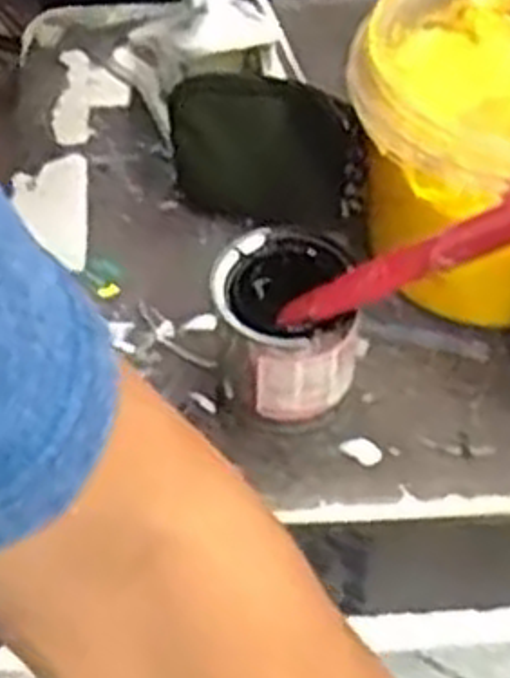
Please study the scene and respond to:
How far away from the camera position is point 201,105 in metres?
0.725

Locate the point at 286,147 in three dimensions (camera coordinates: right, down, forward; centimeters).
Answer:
(1.8, -10.9, 70.9)

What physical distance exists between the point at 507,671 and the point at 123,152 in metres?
0.395

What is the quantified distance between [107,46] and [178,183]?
0.137 metres

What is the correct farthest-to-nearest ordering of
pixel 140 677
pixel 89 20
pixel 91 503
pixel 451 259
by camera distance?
1. pixel 89 20
2. pixel 451 259
3. pixel 140 677
4. pixel 91 503

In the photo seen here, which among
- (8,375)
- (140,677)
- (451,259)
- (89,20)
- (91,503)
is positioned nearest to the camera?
(8,375)

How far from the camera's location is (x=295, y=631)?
37.6 cm

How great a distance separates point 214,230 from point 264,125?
0.072m

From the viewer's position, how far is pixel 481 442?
2.094 feet

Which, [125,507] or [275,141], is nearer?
[125,507]

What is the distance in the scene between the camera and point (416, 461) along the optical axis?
25.01 inches

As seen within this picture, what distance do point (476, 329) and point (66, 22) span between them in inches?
14.54

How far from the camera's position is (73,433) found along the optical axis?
1.053ft

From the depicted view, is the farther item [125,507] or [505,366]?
[505,366]

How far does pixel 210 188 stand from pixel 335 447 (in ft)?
0.640

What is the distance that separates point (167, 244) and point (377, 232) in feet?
0.442

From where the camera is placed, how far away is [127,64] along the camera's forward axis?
824mm

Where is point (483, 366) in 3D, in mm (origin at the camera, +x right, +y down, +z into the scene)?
(122, 15, 673)

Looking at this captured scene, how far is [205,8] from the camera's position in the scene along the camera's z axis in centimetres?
75.1

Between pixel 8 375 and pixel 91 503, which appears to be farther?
pixel 91 503

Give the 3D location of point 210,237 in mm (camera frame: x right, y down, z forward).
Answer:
(-27, -61, 745)

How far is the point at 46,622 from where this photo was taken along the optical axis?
1.174 feet

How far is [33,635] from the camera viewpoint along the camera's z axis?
36.3 centimetres
